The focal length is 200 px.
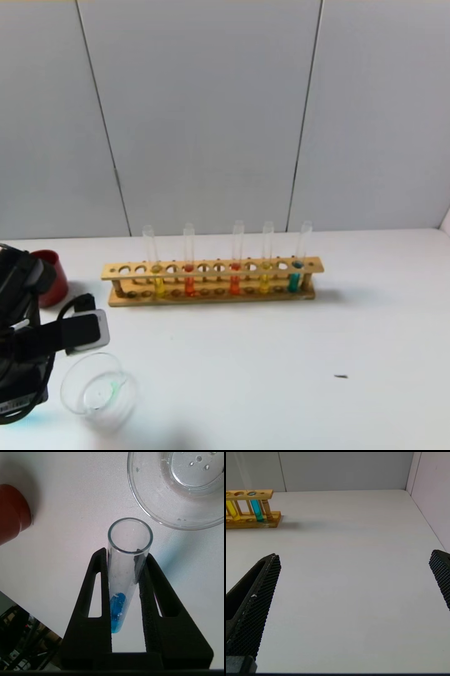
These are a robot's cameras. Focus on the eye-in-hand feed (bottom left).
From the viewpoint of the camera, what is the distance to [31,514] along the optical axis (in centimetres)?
29.0

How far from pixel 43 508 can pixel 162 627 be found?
24.8 centimetres

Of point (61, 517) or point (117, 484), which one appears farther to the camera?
point (61, 517)

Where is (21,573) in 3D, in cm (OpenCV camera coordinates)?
(-18.1, 1.8, 39.3)

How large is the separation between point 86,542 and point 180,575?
0.125 m

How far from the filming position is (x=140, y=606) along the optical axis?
28.3cm

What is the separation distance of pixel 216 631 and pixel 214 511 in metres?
0.156

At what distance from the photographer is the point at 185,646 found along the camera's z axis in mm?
70

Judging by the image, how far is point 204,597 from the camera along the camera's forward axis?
8.93 inches

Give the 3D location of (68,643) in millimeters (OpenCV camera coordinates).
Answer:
(-16, 29, 72)

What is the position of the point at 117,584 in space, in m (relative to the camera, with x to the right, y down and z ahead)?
(0.003, 0.013, 0.124)

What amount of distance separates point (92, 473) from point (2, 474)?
15.0cm

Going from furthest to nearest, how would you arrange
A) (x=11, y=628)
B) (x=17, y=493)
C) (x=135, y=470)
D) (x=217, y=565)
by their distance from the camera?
(x=11, y=628) > (x=17, y=493) > (x=217, y=565) > (x=135, y=470)

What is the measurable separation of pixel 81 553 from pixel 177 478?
159 millimetres

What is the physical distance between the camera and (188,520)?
16.2cm

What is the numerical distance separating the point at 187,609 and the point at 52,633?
2.464 metres

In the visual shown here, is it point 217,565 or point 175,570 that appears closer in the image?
point 217,565

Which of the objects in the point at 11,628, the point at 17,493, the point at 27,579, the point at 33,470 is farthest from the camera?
the point at 11,628

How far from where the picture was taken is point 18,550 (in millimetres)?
356

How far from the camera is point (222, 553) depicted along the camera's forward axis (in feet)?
0.635

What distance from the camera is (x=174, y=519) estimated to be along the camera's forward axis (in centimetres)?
16.6

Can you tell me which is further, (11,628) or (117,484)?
(11,628)

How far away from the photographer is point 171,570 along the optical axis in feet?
0.751
